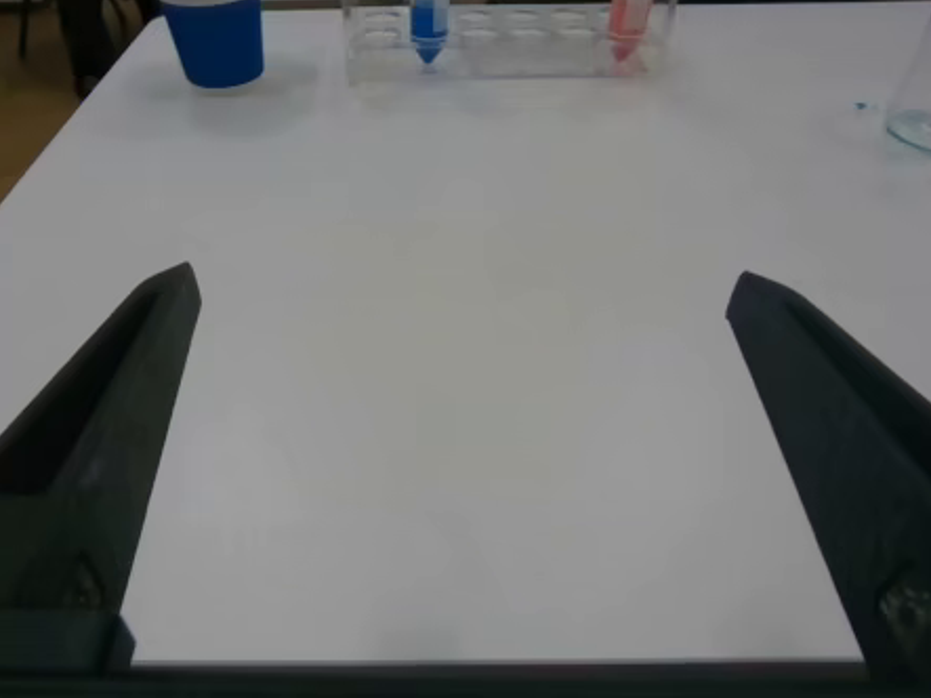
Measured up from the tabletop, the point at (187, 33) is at 48 millimeters.
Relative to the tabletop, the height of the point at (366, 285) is 0 millimeters.
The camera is 223 millimeters above the tabletop.
